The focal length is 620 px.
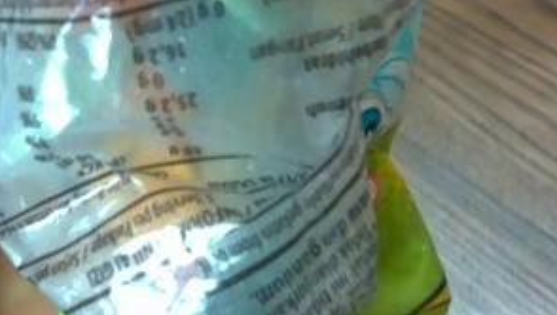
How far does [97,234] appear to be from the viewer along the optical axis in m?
0.06

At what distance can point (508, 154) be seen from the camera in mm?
237

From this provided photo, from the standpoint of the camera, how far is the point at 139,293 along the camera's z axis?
62 mm

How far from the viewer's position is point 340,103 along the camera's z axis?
0.07 m

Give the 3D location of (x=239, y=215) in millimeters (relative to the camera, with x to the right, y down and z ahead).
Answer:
(-4, 6, 62)

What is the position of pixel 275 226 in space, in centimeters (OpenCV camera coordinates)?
(-0.1, 0.7, 6.4)

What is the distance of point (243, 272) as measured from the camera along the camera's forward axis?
0.06 metres

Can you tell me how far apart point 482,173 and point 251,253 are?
0.644ft

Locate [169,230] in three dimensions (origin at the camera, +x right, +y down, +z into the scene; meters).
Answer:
(-0.011, 0.007, 0.062)

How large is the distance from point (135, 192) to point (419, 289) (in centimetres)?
4.1

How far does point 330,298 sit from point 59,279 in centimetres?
3.0

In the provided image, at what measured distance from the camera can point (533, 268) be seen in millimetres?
240

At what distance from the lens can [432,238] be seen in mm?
257

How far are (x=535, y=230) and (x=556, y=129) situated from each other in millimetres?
37

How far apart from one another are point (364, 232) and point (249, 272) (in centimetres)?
1.6

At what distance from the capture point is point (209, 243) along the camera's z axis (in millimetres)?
61

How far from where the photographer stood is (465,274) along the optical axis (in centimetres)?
25.4
